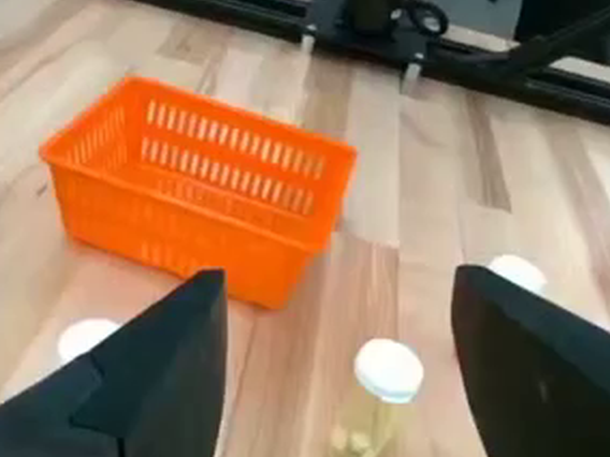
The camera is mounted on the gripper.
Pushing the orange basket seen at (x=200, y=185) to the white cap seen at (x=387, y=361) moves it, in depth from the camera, closer
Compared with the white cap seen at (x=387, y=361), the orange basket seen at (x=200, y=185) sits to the left in the photo.
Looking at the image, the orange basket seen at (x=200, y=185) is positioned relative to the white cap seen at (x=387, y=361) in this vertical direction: up.
